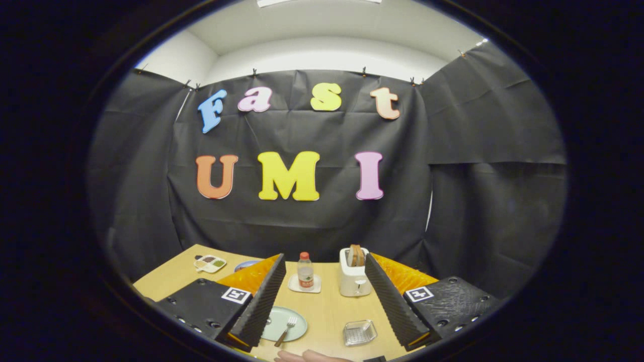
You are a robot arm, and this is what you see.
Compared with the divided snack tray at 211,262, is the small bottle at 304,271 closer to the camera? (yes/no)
Yes.
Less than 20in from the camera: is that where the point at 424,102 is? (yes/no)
No.
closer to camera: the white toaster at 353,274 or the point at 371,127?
white toaster at 353,274
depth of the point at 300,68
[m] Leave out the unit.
0.943
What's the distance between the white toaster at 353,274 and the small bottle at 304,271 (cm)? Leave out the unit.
17.5
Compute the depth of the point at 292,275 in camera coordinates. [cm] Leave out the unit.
62.5
